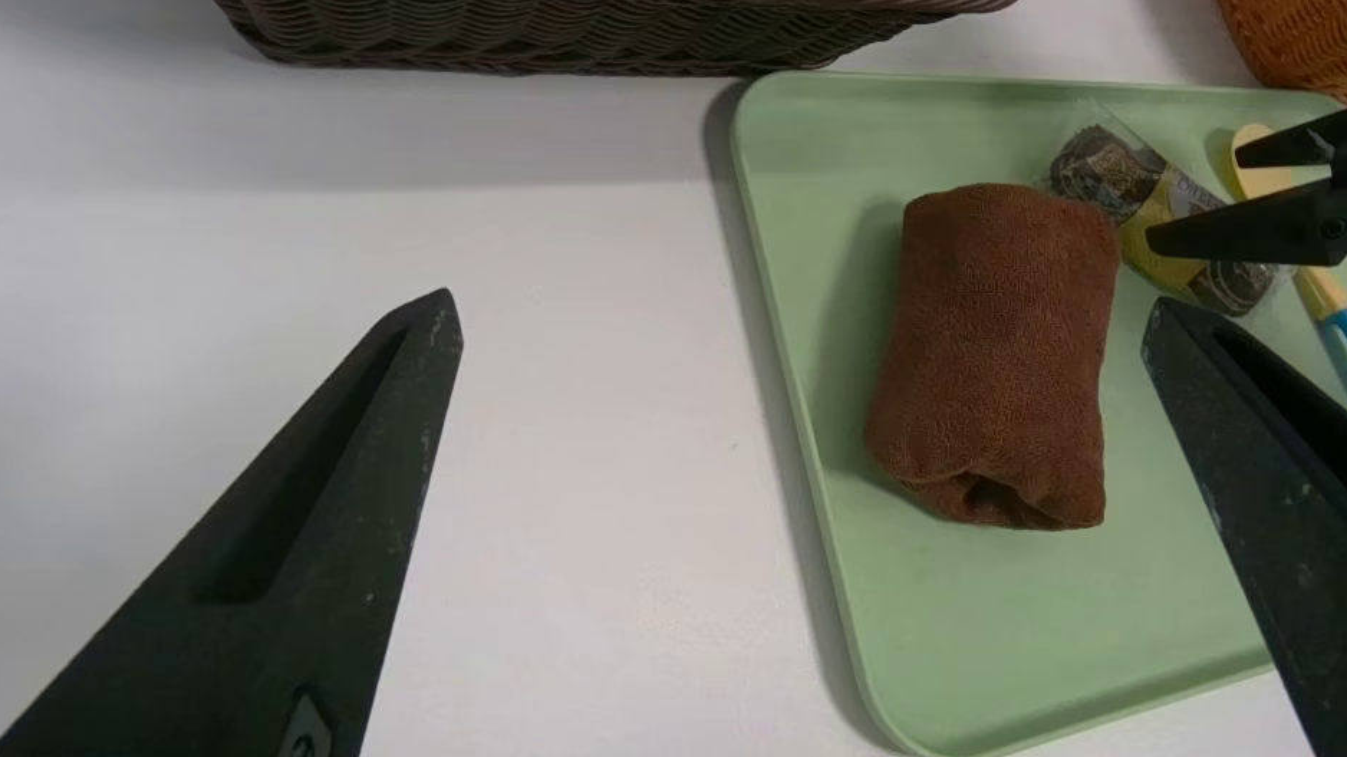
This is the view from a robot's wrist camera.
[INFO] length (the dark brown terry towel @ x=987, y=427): 123 millimeters
